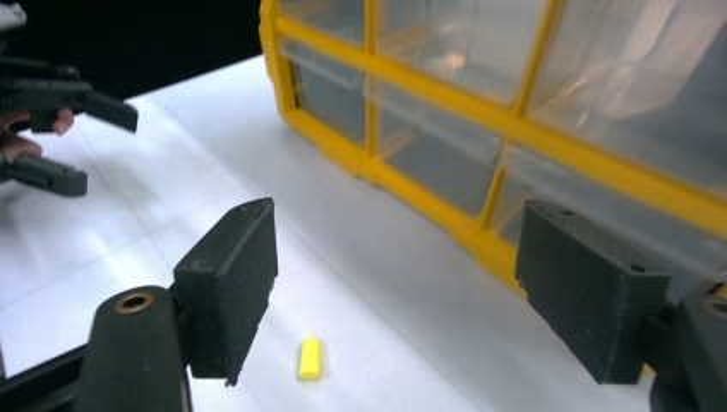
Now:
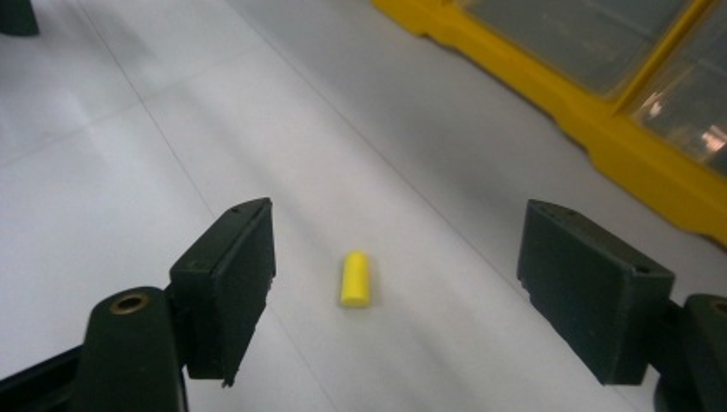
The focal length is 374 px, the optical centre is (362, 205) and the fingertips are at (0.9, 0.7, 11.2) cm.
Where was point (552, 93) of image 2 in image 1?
[444, 216]
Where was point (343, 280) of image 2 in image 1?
[301, 359]
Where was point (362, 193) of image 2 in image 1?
[315, 294]
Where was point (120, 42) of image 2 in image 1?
[131, 188]
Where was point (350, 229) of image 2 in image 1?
[306, 322]
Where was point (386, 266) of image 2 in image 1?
[334, 348]
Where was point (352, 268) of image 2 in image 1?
[307, 350]
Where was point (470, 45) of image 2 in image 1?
[390, 184]
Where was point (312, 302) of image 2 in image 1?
[278, 378]
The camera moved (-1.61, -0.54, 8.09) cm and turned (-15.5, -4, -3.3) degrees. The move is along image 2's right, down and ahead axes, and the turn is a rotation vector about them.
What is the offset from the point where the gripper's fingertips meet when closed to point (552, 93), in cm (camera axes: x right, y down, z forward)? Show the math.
Same point in image 1: (444, 216)
Lens distortion: small
With the camera's turn undone = (444, 216) rotated by (15.5, 4, 3.3) degrees = (477, 118)
Shift in x = 477 - 552 = -75 px
Pixels from centre = 477 - 362 = 115 px
Depth = (focal length * move right - pixels from centre * move ahead) / shift = (374 * (-1.61) - 115 * 8.09) / (-75) = (-602.14 - 930.35) / (-75) = -1532.49 / (-75) = 20.4 cm
Right of the camera ~ 10.5 cm
Down from the camera ~ -6.2 cm
Offset = (right, down, depth) - fingertips = (10.5, -6.2, 20.4) - (0.9, 0.7, 11.2) = (9.6, -6.9, 9.2) cm
Between the fingers? no
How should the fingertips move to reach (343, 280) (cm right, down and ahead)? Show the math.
Same point in image 1: (301, 359)
Lens distortion: small
With the camera's turn undone = (301, 359) rotated by (15.5, 4, 3.3) degrees = (326, 247)
Shift in y = 247 - 280 = -33 px
Pixels from centre = 247 - 205 = 42 px
Depth = (focal length * move down - pixels from centre * move ahead) / shift = (374 * (-0.54) - 42 * 8.09) / (-33) = (-201.96 - 339.78) / (-33) = -541.74 / (-33) = 16.4 cm
Right of the camera = (x - centre x) * depth / focal length = (343 - 362) * 16.4 / 374 = -0.8 cm
Down from the camera = (y - centre y) * depth / focal length = (280 - 205) * 16.4 / 374 = 3.3 cm
Offset = (right, down, depth) - fingertips = (-0.8, 3.3, 16.4) - (0.9, 0.7, 11.2) = (-1.7, 2.6, 5.2) cm
Between the fingers? no
